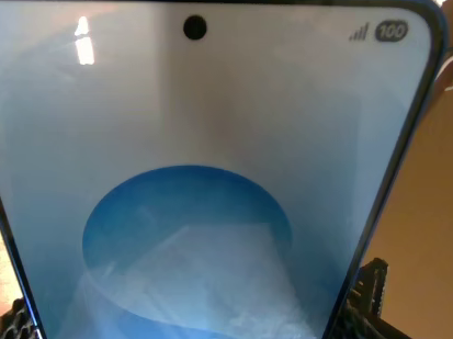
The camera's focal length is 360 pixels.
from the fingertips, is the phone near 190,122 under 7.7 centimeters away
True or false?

true

